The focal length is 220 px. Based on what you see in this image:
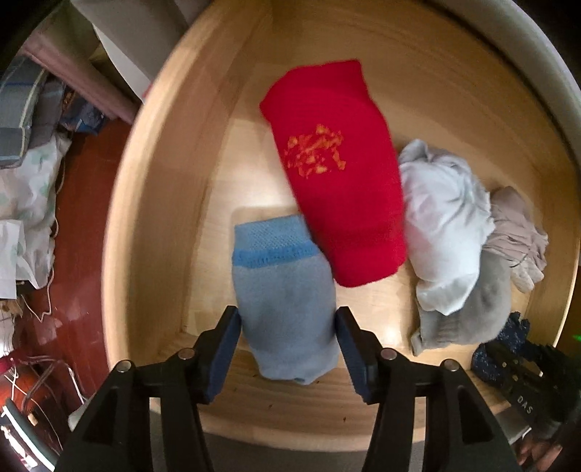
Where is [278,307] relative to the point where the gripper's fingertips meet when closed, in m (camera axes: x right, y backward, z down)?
(-0.004, 0.027, -0.007)

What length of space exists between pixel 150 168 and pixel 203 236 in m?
0.071

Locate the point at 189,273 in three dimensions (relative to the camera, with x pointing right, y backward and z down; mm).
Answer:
(-64, -138, 16)

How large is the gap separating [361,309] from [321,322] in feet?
0.165

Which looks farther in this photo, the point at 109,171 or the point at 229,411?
the point at 109,171

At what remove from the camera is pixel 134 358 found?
0.080 m

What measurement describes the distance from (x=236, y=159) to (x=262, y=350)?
116mm

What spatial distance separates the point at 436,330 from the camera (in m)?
0.119

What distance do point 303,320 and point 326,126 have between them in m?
0.092

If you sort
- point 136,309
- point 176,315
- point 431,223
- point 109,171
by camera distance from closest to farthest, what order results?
1. point 136,309
2. point 431,223
3. point 176,315
4. point 109,171

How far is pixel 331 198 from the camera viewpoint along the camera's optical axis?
0.097m

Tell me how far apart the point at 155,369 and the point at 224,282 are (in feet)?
0.258

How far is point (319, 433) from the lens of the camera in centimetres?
8.1

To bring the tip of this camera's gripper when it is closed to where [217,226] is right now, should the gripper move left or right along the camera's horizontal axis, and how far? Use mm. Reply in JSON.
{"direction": "left", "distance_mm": 44}

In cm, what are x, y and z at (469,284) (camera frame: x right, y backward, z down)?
(10.7, -9.7, 2.0)

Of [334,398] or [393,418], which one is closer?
[393,418]

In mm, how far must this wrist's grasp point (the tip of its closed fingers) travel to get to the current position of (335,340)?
35

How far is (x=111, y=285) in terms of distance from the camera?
0.068 meters

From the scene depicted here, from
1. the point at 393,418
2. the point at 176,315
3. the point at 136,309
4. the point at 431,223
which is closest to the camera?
the point at 393,418

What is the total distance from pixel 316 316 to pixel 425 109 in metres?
0.182

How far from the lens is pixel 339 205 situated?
0.097 metres

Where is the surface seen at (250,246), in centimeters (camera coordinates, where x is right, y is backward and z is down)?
(-1.8, -10.6, -0.2)

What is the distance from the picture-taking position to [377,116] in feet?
0.283

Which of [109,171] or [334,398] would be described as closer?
[334,398]

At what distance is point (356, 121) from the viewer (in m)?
0.086

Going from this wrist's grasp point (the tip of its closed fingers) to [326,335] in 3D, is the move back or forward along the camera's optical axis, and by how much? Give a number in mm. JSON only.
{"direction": "back", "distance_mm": 20}

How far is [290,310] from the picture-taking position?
4.09 inches
